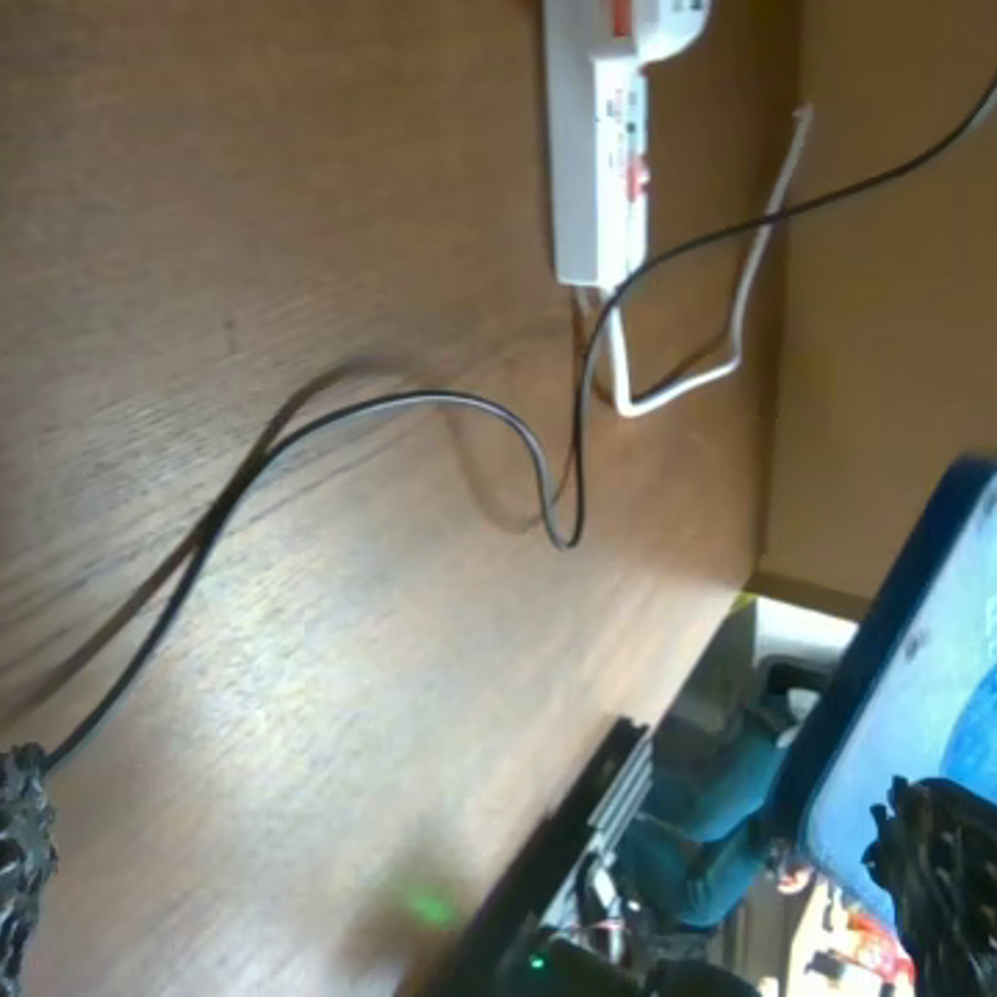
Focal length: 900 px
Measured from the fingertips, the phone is eleven centimetres away.
